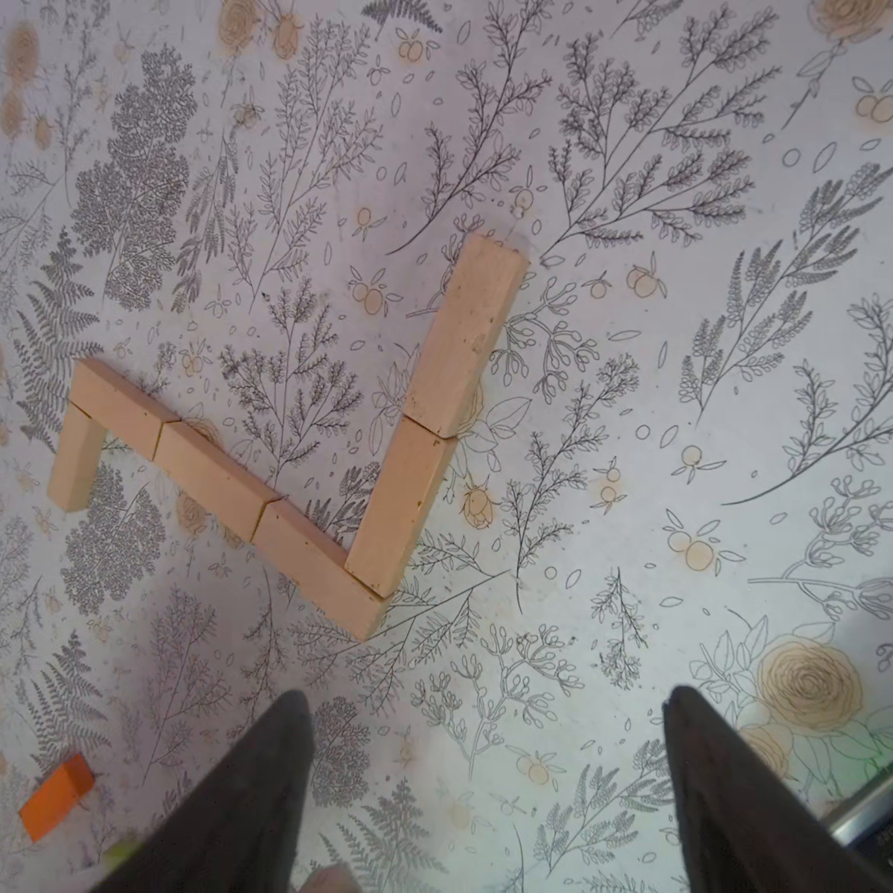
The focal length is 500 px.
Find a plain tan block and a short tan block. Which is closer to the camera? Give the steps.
Plain tan block: pixel (491, 268), depth ≈ 23.5 cm
Short tan block: pixel (79, 441), depth ≈ 35.4 cm
Comparison: 23.5 < 35.4
Closer: plain tan block
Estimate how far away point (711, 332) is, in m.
0.218
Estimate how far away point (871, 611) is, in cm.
20.5
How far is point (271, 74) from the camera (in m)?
0.285
